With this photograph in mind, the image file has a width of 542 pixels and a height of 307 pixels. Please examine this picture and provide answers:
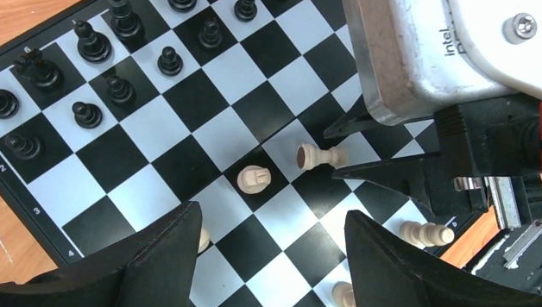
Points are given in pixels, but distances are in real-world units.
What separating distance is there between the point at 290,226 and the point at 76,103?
0.147 m

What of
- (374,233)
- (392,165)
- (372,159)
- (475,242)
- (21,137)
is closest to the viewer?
(374,233)

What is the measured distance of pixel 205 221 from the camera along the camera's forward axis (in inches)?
9.14

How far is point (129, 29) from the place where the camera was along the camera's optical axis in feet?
0.758

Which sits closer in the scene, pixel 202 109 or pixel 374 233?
pixel 374 233

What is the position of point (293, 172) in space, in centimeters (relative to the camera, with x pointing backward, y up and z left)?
(-24.8, -1.3, -1.5)

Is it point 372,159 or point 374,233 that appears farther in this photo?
point 372,159

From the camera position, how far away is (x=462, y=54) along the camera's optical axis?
110mm

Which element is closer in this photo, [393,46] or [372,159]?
[393,46]

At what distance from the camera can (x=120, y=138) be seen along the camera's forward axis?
0.230 meters

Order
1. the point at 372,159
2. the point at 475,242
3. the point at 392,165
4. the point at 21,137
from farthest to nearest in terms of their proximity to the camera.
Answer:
the point at 475,242, the point at 372,159, the point at 21,137, the point at 392,165

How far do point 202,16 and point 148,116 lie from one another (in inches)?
3.02

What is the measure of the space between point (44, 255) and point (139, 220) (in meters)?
0.064

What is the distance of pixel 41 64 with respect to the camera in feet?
0.705

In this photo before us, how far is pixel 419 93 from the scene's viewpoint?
115mm

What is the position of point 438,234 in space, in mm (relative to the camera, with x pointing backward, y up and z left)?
(-221, -49, -100)

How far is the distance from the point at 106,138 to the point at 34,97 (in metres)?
0.048

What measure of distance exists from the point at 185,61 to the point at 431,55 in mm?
172

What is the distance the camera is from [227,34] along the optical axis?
253mm

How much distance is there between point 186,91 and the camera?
242 millimetres

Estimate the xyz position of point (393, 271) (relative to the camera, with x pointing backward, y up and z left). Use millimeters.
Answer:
(-86, -28, -29)

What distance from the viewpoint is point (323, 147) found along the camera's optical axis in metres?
0.255

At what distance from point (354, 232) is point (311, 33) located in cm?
17.8
